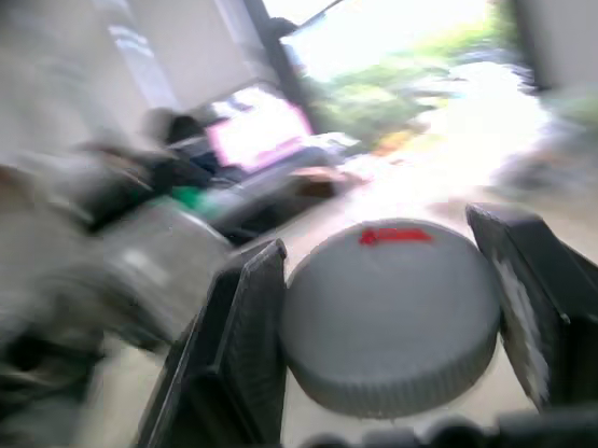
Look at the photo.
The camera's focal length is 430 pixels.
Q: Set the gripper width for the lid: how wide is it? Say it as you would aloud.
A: Forty-two millimetres
